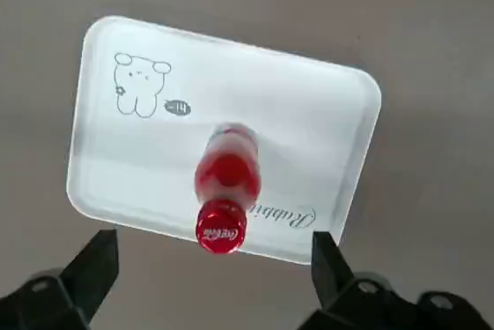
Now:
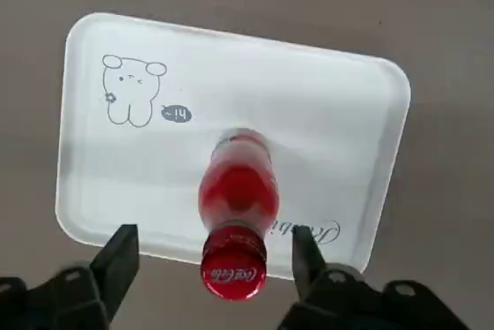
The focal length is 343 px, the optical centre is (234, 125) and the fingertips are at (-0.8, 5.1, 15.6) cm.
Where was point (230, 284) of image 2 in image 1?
[217, 241]
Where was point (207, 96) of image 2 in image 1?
[206, 93]
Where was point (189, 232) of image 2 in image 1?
[183, 212]
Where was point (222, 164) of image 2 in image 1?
[215, 153]
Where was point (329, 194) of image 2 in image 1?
[307, 185]
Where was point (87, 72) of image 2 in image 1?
[101, 67]
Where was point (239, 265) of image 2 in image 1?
[225, 227]
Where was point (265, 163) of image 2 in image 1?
[252, 154]
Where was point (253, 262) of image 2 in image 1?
[235, 226]
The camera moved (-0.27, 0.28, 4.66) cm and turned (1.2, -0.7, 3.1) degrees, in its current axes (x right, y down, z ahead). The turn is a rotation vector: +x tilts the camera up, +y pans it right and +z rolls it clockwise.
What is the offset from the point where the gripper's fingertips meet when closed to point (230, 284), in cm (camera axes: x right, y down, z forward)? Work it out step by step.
Match in image 1: (217, 241)
Lens distortion: small
Corrected for the turn = (217, 241) rotated by (-1.2, 0.7, -3.1) degrees = (228, 250)
Parallax in y = 250 - 284 = -34 px
Pixels from centre = 250 - 125 = 125 px
Depth = (focal length × move down - pixels from centre × move ahead) / parallax = (343 × 0.28 - 125 × 4.66) / (-34) = (96.04 - 582.5) / (-34) = -486.46 / (-34) = 14.3 cm
Right of the camera = (x - centre x) × depth / focal length = (230 - 234) × 14.3 / 343 = -0.2 cm
Down from the camera = (y - centre y) × depth / focal length = (284 - 125) × 14.3 / 343 = 6.6 cm
From the fingertips = (right, down, depth) - fingertips = (-0.2, 6.6, 14.3) - (-0.8, 5.1, 15.6) = (0.6, 1.5, -1.3) cm
Would the fingertips close on that exact spot? maybe
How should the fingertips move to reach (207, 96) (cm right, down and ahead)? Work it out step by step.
Match in image 1: (206, 93)
Lens distortion: small
Corrected for the turn = (206, 93) rotated by (-1.2, 0.7, -3.1) degrees = (209, 102)
Parallax in y = 102 - 96 = 6 px, too small to triangulate
Depth by eye ≈ 31.4 cm
Right of the camera = (x - centre x) × depth / focal length = (207 - 234) × 31.4 / 343 = -2.5 cm
Down from the camera = (y - centre y) × depth / focal length = (96 - 125) × 31.4 / 343 = -2.7 cm
From the fingertips = (right, down, depth) - fingertips = (-2.5, -2.7, 31.4) - (-0.8, 5.1, 15.6) = (-1.7, -7.8, 15.8) cm
Would the fingertips close on that exact spot? no
